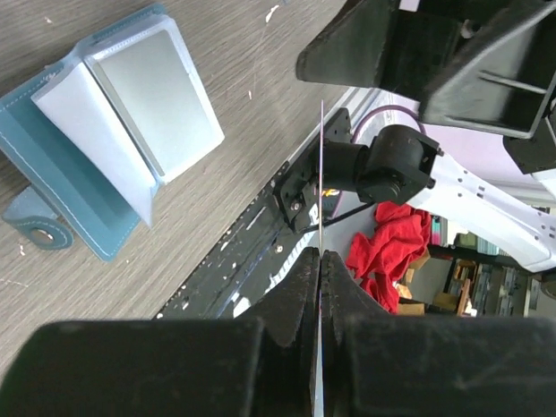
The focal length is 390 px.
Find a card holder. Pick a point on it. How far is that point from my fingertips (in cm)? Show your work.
Where the fingertips would meet: pixel (317, 251), depth: about 14.9 cm
Card holder: pixel (96, 159), depth: about 21.0 cm
Ahead = object depth - fingertip depth = 21.0 - 14.9 = 6.1 cm
Right of the fingertips: about -12.2 cm
Down from the fingertips: about -4.2 cm
Total distance = sqrt(ahead^2 + right^2 + down^2) = sqrt(6.1^2 + (-12.2)^2 + (-4.2)^2) = 14.3 cm
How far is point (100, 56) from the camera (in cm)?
22.3
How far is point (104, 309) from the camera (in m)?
0.274
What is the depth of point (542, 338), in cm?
3.3
